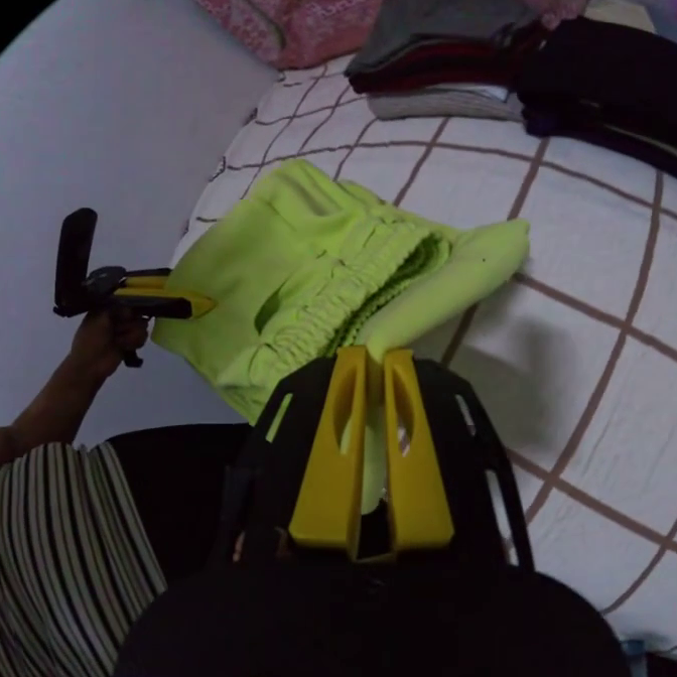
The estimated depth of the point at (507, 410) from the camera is 0.23 m.
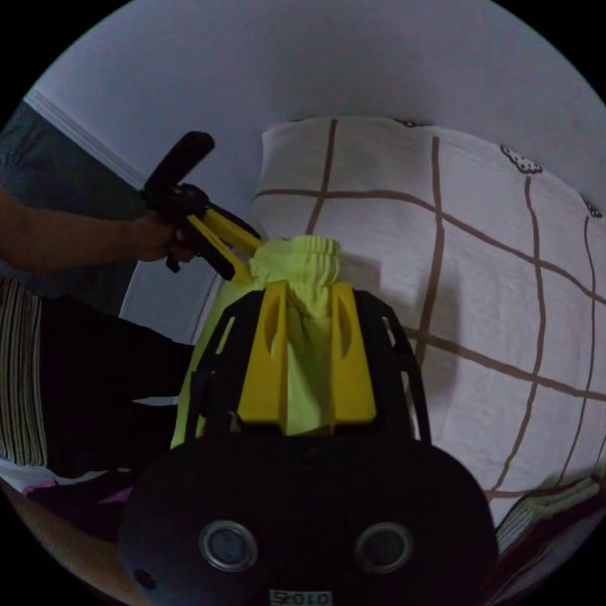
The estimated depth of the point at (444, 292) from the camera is 0.19 m.
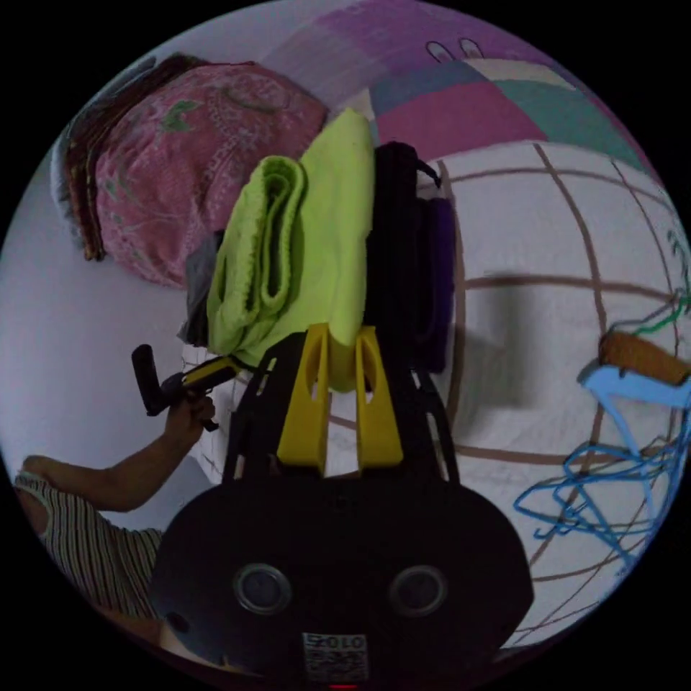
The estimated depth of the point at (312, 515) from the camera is 0.04 m.
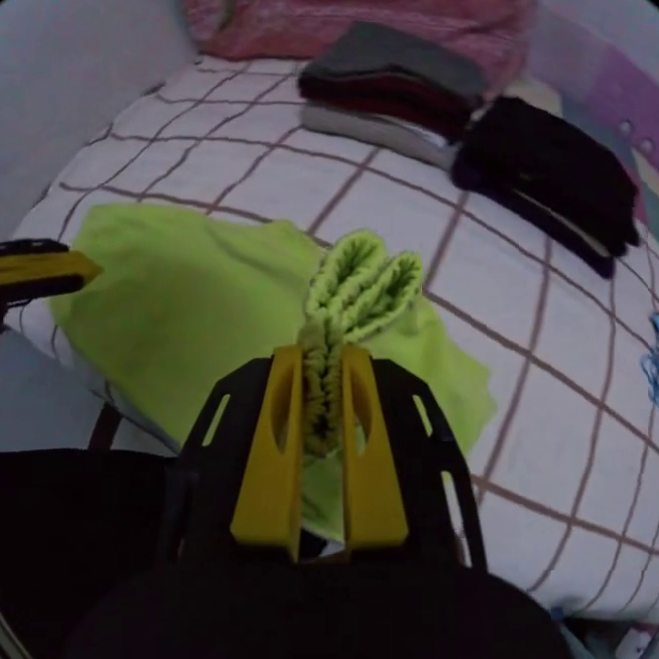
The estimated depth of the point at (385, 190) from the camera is 0.37 m.
